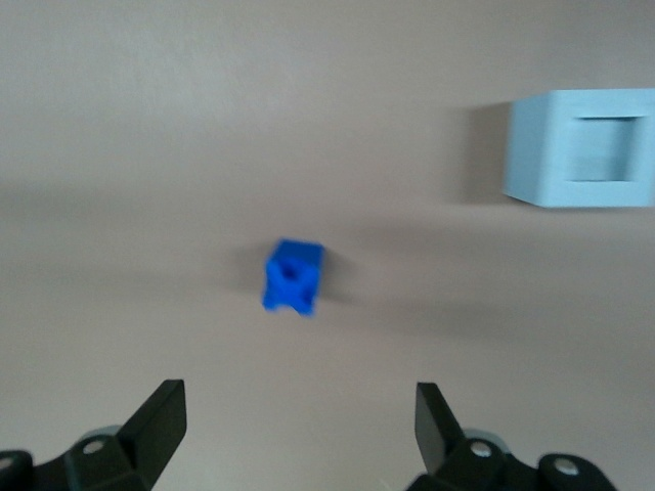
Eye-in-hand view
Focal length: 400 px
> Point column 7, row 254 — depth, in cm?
About 42.8 centimeters
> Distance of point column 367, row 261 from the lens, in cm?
About 41.9 centimeters
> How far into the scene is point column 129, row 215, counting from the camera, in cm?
About 41.4 centimeters
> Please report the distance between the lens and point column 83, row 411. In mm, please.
About 477 millimeters
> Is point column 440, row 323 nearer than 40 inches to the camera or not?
Yes
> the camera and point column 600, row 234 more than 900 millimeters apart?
No
